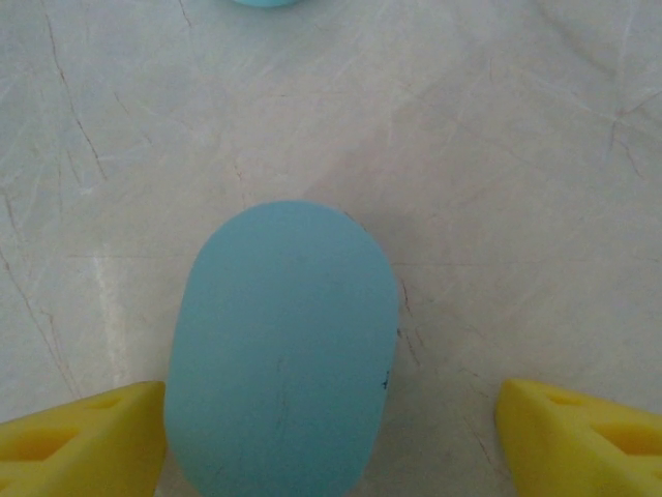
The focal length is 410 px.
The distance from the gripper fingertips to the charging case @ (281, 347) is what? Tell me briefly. Estimated at 2.9 cm.
